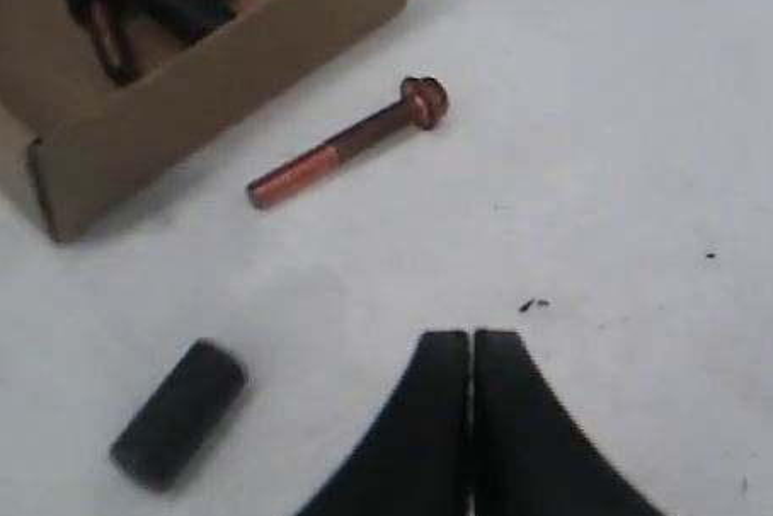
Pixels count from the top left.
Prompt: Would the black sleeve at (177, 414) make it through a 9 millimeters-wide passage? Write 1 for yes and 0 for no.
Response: 0

